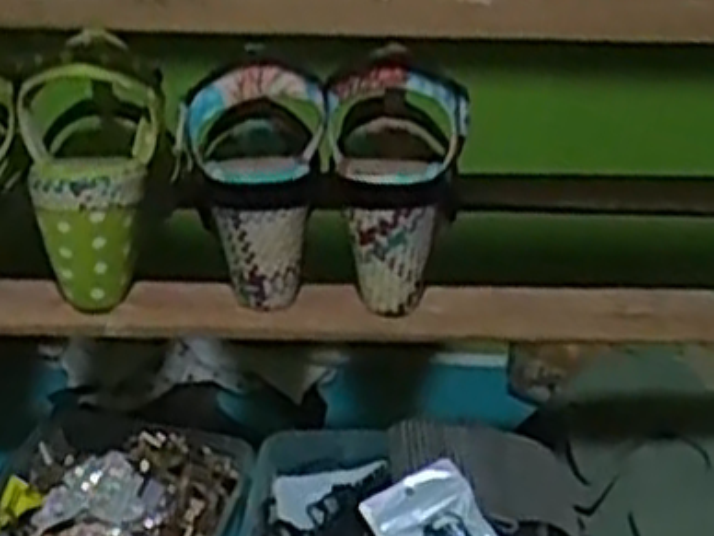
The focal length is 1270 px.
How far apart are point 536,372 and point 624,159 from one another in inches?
7.33

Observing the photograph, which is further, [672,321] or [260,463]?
[260,463]

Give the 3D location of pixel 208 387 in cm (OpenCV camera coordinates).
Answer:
(-12.1, 9.8, 104.7)

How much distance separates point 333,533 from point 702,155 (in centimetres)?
43.2

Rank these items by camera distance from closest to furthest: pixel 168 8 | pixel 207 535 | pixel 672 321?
pixel 168 8
pixel 672 321
pixel 207 535

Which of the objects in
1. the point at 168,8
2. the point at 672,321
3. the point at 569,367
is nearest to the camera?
the point at 168,8

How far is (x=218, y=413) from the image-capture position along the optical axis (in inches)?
41.15

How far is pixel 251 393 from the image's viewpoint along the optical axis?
104.6cm

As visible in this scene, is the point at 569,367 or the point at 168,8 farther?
the point at 569,367

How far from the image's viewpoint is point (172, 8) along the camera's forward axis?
0.625m

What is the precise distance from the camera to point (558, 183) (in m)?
0.841

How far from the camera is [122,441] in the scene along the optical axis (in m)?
0.915

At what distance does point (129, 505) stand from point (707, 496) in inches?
16.10

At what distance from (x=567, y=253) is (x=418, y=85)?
279 millimetres

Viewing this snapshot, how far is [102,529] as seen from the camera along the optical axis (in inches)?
32.23

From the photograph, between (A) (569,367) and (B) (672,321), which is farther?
(A) (569,367)

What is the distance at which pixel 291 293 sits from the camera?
715 millimetres

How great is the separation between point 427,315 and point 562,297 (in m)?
0.082

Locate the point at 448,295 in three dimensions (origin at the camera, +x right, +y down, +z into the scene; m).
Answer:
(0.052, 0.016, 0.727)

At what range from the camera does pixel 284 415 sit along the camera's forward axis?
3.429 feet

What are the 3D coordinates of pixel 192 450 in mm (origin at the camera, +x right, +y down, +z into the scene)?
(-114, 126, 888)

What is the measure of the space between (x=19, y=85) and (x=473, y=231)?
1.132 ft

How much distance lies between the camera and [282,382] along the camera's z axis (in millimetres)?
1047
